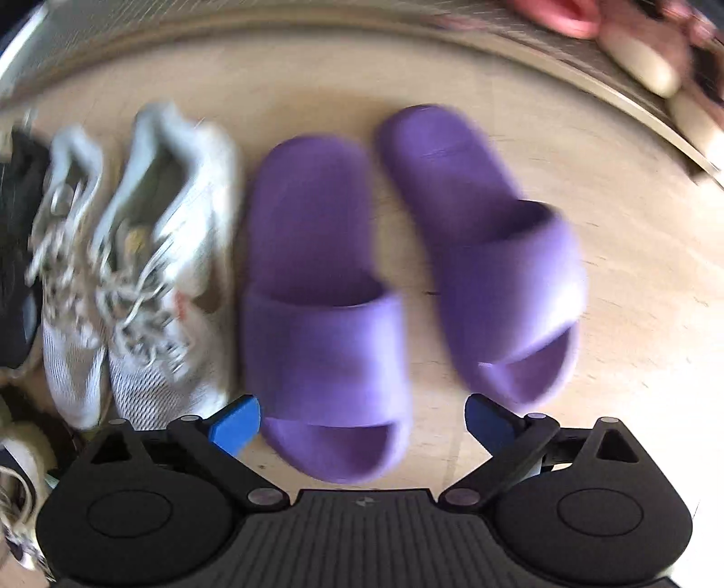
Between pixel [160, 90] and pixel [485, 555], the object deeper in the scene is pixel [160, 90].
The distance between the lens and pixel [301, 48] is 24.6 centimeters.
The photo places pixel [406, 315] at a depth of 23.2 centimeters.
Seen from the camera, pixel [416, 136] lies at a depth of 21.4 centimeters.
